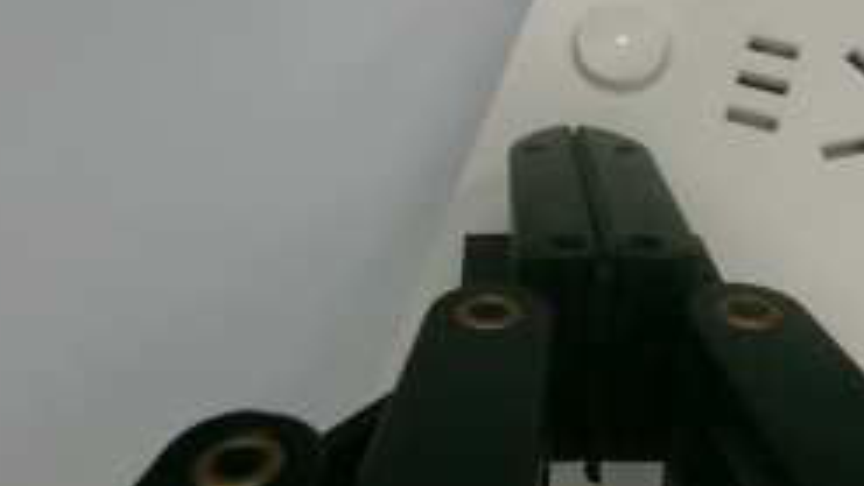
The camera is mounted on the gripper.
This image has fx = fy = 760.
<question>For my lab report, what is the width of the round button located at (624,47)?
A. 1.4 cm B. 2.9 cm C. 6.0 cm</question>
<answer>A.</answer>
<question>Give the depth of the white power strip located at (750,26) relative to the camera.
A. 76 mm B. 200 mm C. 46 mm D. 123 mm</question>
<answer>D.</answer>
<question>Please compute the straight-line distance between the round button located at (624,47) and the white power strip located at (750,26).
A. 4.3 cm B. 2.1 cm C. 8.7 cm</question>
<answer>B.</answer>
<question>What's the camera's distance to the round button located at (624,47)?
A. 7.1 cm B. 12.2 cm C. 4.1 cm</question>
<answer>B.</answer>
